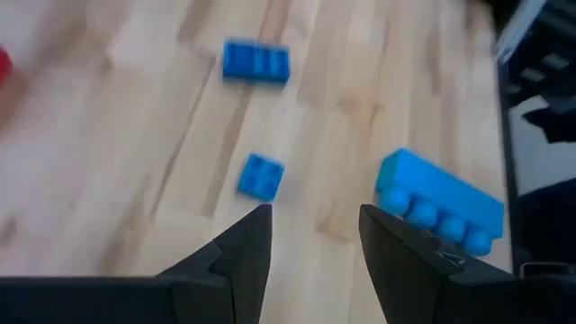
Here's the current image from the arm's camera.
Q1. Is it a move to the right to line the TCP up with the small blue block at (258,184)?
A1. No.

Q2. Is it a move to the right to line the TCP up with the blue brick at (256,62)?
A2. No.

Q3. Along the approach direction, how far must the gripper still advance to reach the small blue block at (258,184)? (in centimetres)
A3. The small blue block at (258,184) is 12.1 centimetres ahead.

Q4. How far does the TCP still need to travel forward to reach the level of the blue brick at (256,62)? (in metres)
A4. Something like 0.194 metres.

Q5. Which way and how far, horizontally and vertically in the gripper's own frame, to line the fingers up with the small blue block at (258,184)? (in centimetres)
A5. The alignment correction needed for the small blue block at (258,184) in the tool frame is 3.7 centimetres to the left and 4.1 centimetres down.

